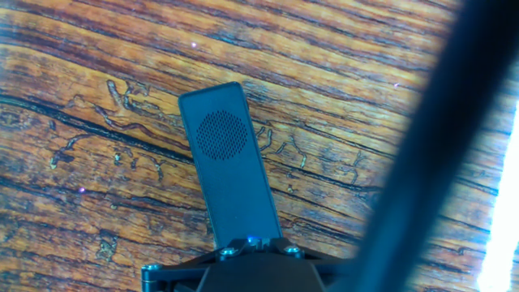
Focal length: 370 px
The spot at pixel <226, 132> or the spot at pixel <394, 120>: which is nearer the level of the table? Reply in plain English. The spot at pixel <394, 120> is lower.
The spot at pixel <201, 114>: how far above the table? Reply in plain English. Its height is 59 millimetres.
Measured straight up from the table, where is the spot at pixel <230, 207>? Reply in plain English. It's 57 millimetres up.
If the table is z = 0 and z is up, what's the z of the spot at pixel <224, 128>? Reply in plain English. It's 57 millimetres up.
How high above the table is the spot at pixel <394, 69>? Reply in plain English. Its height is 0 millimetres.
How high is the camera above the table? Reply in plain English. The camera is at 385 millimetres.
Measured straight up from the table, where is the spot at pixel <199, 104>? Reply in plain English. Its height is 60 millimetres.
